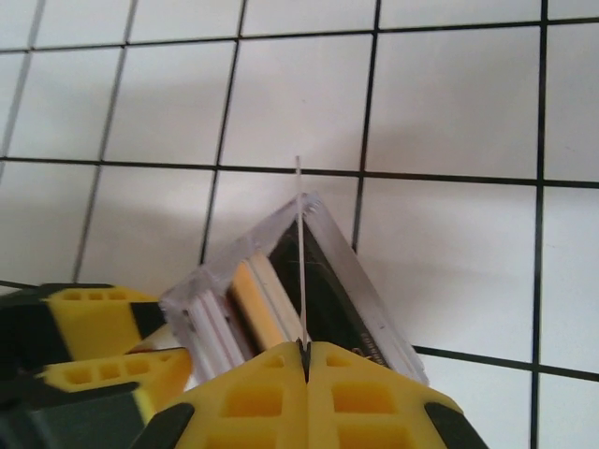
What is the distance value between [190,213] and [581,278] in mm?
235

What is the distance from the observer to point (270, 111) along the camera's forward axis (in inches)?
10.02

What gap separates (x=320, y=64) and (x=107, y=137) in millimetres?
172

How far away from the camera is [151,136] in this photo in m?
0.275

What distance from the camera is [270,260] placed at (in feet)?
0.561

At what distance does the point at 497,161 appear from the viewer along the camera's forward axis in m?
0.213

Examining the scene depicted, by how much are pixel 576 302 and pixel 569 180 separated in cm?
6.7

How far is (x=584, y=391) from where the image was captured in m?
0.184

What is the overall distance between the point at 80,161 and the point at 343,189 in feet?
0.689

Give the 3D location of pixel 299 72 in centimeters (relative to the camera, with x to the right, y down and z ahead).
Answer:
(0.0, -10.8, 25.4)

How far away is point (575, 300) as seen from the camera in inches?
7.55

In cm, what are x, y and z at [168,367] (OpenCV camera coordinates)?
(-6.2, 6.5, 17.3)

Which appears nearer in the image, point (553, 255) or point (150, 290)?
point (553, 255)

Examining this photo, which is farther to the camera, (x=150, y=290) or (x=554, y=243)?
(x=150, y=290)

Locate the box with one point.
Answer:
[374,309]

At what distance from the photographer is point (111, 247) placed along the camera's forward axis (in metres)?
0.266

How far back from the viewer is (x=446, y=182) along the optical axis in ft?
0.715
